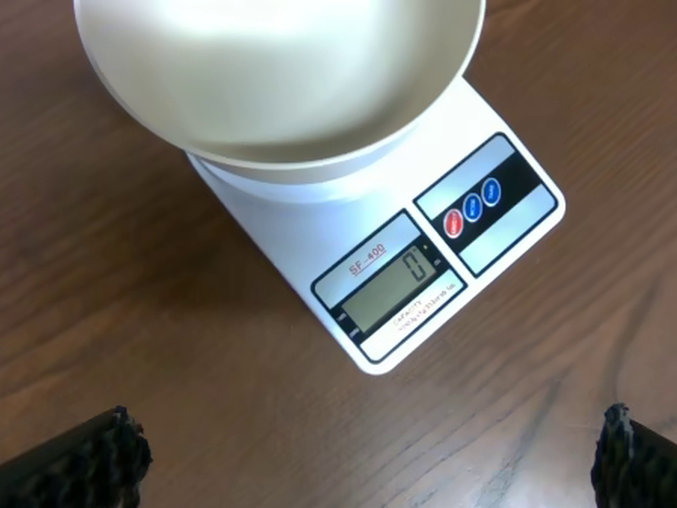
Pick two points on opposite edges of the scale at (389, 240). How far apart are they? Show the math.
True size ≈ 15.0 cm
Opposite edges: (280, 271), (485, 102)
Size in pixels = √((485 - 280)² + (271 - 102)²) = 266 px
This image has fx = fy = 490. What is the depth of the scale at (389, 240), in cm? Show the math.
Depth = focal length · true size / size in pixels = 490 · 15.0 / 266 = 27.6 cm
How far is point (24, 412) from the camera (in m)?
0.257
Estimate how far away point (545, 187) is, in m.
0.279
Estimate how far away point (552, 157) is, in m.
0.301
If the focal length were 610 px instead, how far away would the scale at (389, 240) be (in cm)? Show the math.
Depth = focal length · true size / size in pixels = 610 · 15.0 / 266 = 34.4 cm
